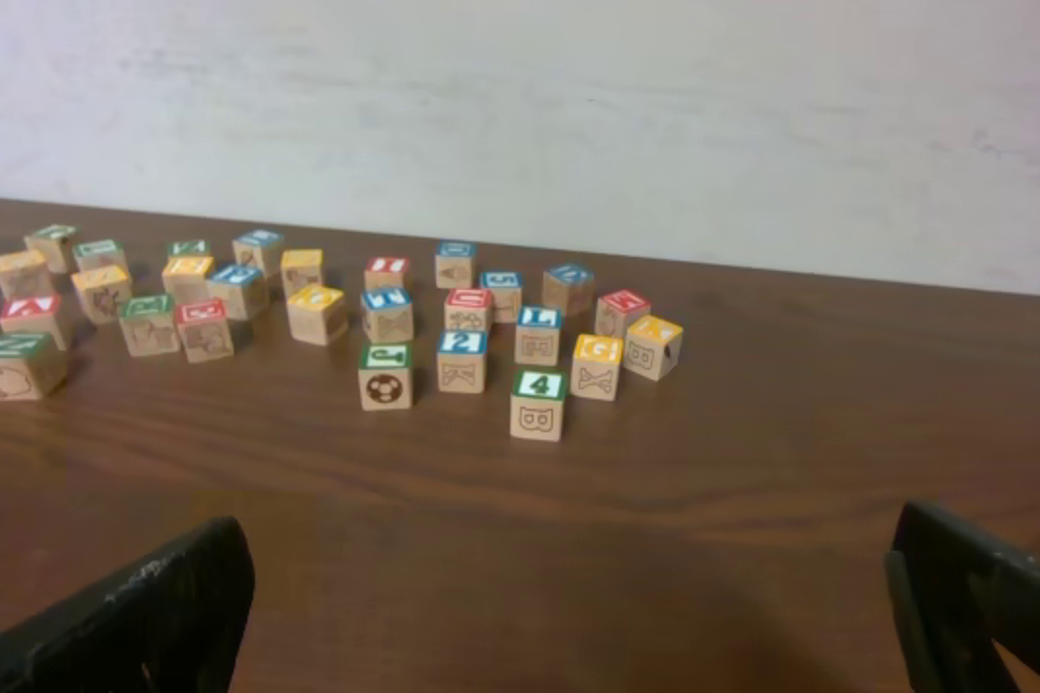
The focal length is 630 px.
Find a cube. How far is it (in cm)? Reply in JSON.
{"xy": [653, 335], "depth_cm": 43.1}
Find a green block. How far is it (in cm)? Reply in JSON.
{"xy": [536, 382], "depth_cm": 37.7}
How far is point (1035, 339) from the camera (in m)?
0.538
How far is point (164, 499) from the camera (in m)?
0.317
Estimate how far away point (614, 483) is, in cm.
35.1
